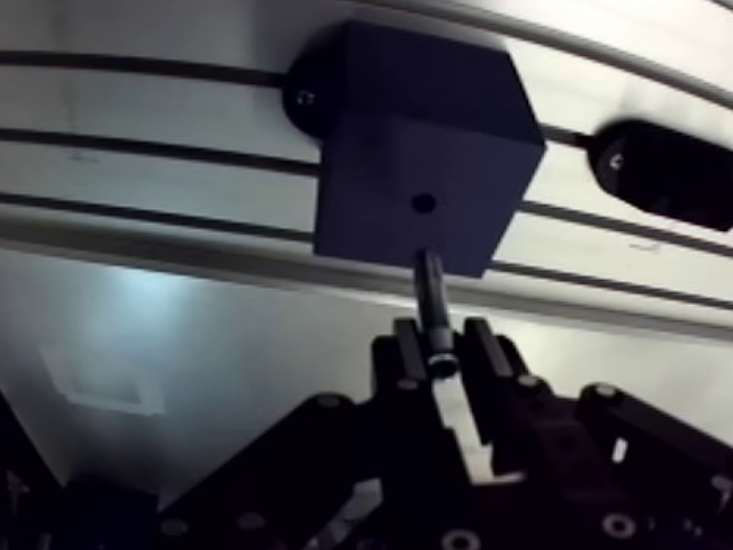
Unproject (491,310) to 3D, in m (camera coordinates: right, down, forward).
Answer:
(0.079, 0.022, 0.372)

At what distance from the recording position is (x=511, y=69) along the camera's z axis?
24.0 centimetres

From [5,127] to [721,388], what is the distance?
0.567m

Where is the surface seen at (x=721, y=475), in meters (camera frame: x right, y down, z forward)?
(0.072, 0.040, 0.100)

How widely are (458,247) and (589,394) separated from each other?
119 millimetres

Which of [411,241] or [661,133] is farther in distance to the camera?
[661,133]

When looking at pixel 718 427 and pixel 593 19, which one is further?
pixel 718 427

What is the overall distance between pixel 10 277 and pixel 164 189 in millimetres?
140

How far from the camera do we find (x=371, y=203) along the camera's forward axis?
22.7cm

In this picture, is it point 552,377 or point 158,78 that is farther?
point 552,377

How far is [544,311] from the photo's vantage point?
381 millimetres

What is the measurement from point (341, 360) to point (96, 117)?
0.233 meters

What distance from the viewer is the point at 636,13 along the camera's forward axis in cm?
22.9

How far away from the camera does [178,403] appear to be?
47.3 centimetres

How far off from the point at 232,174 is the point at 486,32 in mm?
147

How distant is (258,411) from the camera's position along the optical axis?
0.478 m

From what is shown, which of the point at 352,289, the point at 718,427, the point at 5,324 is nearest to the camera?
the point at 352,289

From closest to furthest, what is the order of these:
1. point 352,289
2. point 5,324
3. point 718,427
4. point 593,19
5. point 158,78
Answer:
point 593,19, point 158,78, point 352,289, point 5,324, point 718,427

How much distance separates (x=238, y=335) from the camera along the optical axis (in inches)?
15.52

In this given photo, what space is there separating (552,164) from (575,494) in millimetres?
235

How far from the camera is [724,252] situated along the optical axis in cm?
34.8

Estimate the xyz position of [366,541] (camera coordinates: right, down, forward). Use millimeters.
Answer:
(0, 44, 92)

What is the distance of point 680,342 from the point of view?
1.312 feet
